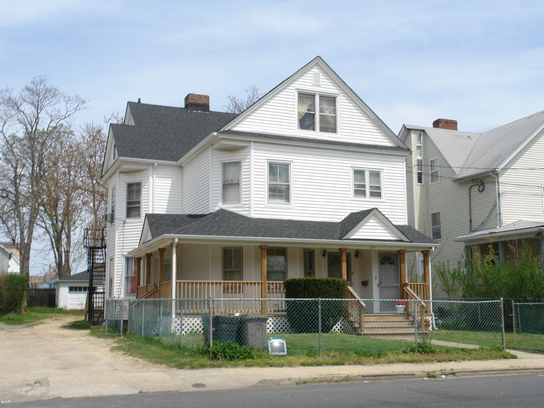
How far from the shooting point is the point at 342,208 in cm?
2250

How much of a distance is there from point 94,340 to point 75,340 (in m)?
1.00

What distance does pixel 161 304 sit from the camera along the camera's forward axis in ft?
51.7

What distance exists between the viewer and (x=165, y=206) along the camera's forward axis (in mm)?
24900

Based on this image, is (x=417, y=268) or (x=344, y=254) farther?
(x=417, y=268)

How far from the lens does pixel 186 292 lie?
18.5 m

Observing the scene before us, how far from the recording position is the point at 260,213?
833 inches

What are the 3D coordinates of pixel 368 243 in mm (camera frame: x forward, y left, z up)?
(20290, -3268, -1332)

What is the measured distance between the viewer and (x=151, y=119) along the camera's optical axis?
2829 centimetres

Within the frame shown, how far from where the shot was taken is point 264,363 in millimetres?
12261

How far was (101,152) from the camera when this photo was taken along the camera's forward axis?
138 feet

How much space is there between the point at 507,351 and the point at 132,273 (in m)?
15.5

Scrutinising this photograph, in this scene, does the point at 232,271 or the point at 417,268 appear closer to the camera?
the point at 232,271

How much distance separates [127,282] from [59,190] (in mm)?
19496

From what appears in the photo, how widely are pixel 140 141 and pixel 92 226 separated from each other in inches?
707

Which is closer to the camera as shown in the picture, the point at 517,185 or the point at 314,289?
the point at 314,289

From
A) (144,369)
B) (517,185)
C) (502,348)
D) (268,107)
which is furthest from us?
(517,185)

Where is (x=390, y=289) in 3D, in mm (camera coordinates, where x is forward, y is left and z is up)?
(22245, -4384, -3185)

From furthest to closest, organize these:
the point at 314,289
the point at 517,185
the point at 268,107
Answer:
1. the point at 517,185
2. the point at 268,107
3. the point at 314,289

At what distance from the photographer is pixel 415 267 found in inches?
1154

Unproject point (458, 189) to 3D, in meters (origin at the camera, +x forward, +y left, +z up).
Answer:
(29.47, -9.19, 0.71)

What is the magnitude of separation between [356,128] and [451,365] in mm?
12163

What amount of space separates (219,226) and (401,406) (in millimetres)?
11712
